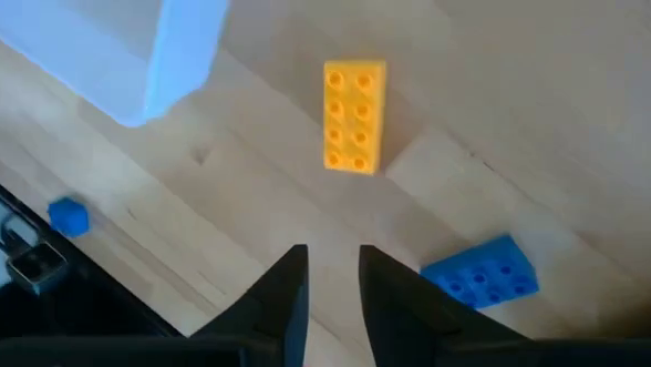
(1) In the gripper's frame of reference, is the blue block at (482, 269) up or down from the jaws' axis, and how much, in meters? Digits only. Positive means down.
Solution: 0.07
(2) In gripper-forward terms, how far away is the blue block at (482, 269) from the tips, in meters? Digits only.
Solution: 0.11
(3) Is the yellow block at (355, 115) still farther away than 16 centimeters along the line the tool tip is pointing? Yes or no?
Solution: no
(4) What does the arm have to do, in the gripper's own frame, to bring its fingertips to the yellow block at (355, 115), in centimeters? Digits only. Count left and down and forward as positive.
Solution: (-2, -3, 12)
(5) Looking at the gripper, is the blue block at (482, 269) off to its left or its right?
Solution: right
